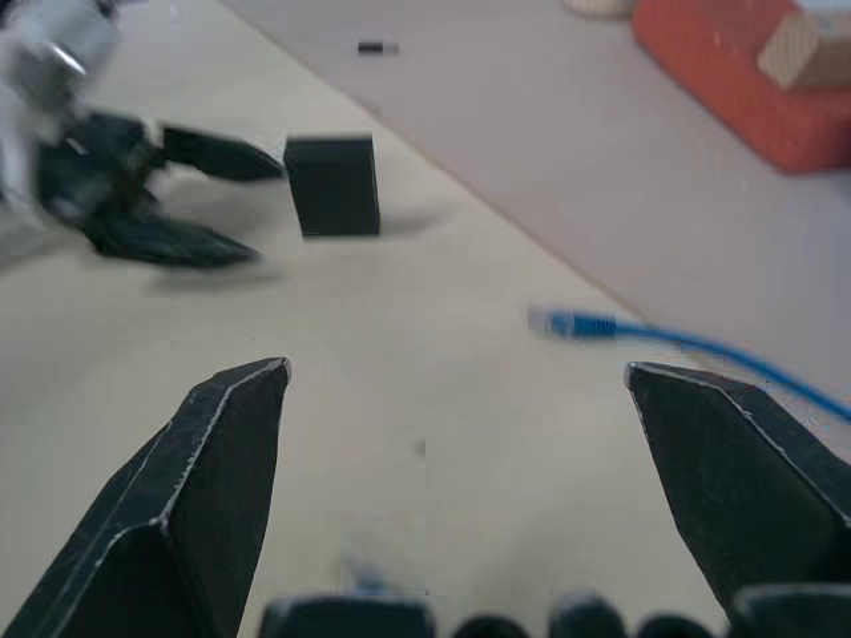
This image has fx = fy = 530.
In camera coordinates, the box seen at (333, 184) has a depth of 26 centimetres.
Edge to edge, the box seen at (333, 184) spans 4 centimetres.
